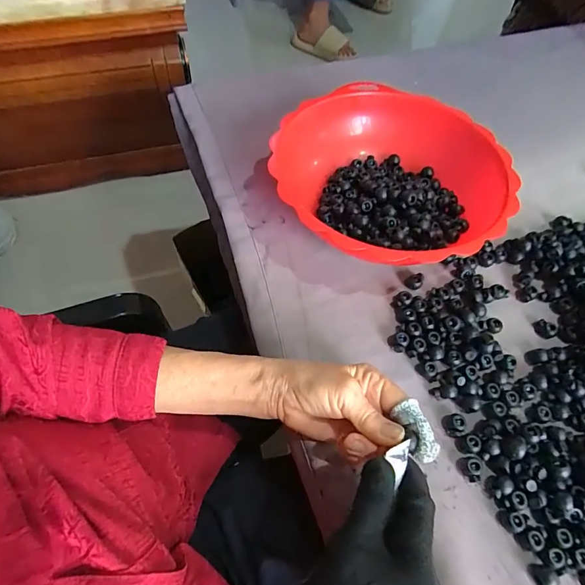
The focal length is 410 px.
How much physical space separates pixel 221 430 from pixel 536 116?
0.69 meters

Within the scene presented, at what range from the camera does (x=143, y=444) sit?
373mm

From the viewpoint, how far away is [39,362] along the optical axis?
0.29 m

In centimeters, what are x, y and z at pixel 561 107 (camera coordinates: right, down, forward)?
(43.7, -29.9, 68.9)

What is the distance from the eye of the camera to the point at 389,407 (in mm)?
305

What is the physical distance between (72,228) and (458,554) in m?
1.25

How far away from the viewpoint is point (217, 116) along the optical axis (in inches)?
21.17

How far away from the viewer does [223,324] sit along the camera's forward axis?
19.11 inches

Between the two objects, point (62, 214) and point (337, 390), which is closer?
point (337, 390)

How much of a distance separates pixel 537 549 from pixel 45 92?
1.21 meters

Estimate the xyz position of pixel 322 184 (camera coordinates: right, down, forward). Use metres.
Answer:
(0.034, -0.123, 0.476)

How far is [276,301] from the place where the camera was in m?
0.40

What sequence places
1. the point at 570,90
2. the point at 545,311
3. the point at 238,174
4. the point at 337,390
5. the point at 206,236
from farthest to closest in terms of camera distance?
the point at 206,236
the point at 570,90
the point at 238,174
the point at 545,311
the point at 337,390

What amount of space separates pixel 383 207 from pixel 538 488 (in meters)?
0.28

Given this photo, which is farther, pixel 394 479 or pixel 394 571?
pixel 394 479

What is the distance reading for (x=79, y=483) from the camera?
27.3 cm

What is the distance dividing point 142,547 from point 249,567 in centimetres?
12.1

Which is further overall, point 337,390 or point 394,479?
point 337,390

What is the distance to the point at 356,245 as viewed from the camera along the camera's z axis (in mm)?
356

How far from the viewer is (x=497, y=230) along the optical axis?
1.254 feet

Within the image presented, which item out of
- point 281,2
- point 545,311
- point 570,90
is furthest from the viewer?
point 281,2

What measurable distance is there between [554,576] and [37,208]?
1356 mm

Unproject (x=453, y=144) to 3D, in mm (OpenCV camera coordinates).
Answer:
(181, -166, 474)
